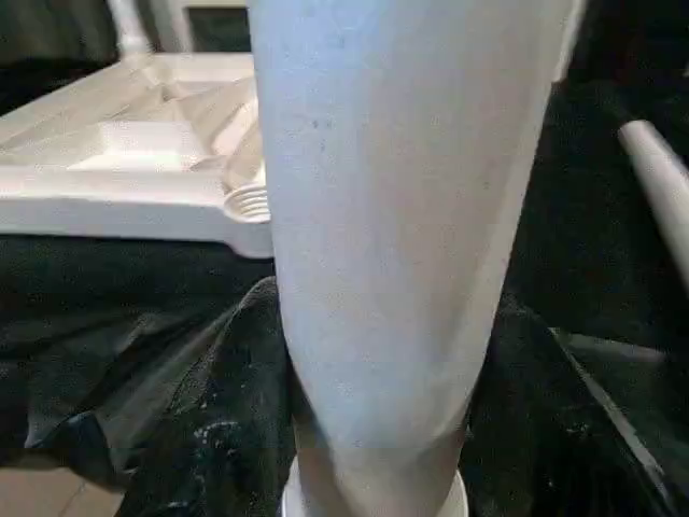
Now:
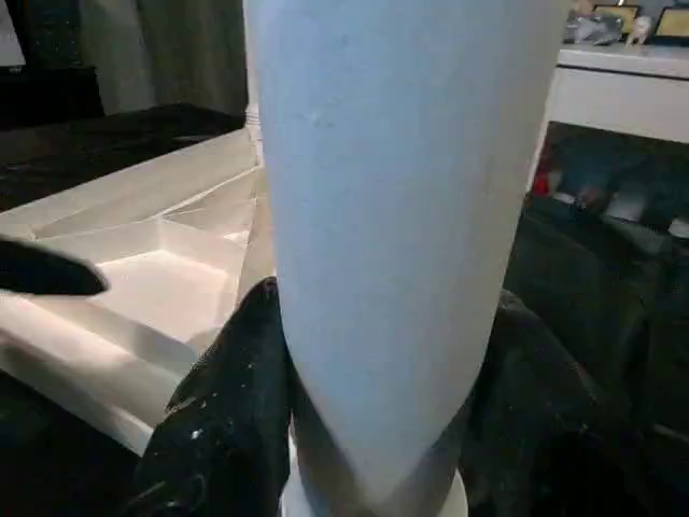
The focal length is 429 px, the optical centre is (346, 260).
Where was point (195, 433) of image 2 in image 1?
on the gripper
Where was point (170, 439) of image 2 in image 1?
on the gripper
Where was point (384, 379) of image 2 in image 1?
moved
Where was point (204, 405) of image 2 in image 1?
on the gripper
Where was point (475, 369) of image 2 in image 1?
on the gripper
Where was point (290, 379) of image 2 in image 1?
on the gripper
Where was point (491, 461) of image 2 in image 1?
on the gripper
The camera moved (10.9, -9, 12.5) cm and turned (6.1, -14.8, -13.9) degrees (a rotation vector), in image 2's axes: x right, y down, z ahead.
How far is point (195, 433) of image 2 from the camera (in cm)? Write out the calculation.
In image 1: it moves with the camera, so can't triangulate
Estimated depth ~ 5.2 cm
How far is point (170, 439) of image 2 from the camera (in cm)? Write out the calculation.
In image 1: it moves with the camera, so can't triangulate
Estimated depth ~ 5.1 cm
